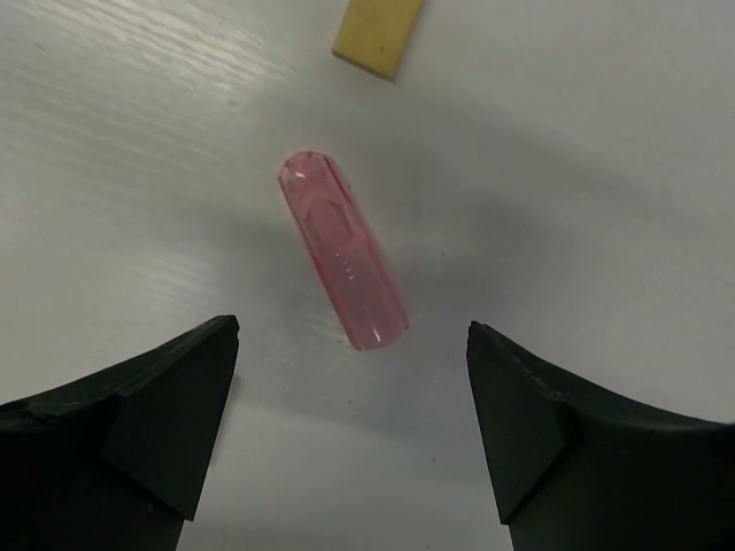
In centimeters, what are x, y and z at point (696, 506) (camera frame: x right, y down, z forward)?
(3.6, 2.5, 4.9)

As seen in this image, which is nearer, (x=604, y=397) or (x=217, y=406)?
(x=604, y=397)

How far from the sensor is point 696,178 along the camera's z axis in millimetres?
205

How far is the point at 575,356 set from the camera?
0.23 m

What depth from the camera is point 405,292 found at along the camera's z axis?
20.3 cm

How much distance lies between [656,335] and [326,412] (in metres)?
0.17

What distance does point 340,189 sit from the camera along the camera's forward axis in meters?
0.18

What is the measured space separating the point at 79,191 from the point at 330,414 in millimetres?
144

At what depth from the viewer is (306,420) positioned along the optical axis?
0.22m

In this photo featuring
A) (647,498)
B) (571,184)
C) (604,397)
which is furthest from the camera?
(571,184)

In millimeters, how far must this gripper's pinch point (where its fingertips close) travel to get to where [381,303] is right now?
50

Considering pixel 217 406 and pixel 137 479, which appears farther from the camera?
pixel 217 406

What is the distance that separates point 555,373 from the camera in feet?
0.32

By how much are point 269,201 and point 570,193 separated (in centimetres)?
13.0

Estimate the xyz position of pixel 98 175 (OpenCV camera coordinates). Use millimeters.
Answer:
(-101, -39, 168)

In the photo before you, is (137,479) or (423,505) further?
(423,505)

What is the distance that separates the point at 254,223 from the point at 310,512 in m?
0.16

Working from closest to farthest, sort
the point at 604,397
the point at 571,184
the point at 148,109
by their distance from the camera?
the point at 604,397, the point at 148,109, the point at 571,184

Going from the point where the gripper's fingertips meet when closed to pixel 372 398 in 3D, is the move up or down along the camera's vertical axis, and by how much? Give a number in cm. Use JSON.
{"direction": "down", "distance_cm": 4.1}

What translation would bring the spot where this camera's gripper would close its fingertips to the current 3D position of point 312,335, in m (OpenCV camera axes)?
(-0.019, 0.009, 0.054)

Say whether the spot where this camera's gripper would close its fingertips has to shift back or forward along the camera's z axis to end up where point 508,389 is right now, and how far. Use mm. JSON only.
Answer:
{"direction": "back", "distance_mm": 46}

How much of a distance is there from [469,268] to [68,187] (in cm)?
16.5

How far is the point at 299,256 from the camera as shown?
0.19 metres

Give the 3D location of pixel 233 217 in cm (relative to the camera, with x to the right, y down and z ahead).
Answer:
(-5.4, -2.5, 18.1)

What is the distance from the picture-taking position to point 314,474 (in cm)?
23.1

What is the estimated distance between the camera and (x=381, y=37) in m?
0.16

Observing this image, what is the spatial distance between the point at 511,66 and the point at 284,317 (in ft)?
0.46
